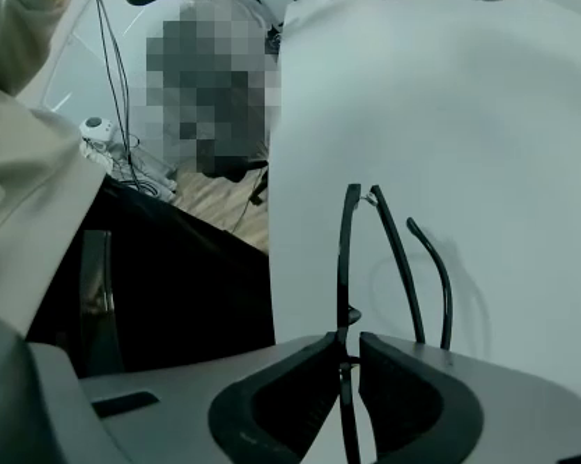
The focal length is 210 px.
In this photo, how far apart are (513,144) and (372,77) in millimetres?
193

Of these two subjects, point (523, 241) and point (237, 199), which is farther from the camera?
point (237, 199)

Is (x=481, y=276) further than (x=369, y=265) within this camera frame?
No

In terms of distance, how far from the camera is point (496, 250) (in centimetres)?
8.9

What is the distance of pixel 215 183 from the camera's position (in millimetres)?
2102

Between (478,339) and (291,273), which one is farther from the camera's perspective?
(291,273)

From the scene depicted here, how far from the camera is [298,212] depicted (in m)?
0.200

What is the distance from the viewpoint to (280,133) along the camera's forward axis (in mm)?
278

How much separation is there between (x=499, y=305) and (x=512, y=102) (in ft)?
0.588

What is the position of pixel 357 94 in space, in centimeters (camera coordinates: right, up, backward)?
(7.3, 17.1, -22.0)

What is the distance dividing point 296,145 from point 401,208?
0.514ft

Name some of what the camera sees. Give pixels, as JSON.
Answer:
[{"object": "table", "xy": [569, 153]}, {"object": "glasses", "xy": [344, 250]}]

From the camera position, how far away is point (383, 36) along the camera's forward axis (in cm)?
25.0

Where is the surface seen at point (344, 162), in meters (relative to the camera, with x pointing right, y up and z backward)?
(0.049, 0.067, -0.188)

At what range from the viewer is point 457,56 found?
0.495 ft

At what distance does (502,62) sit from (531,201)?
187mm

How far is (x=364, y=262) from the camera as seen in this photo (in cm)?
15.4

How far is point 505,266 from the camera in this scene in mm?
83
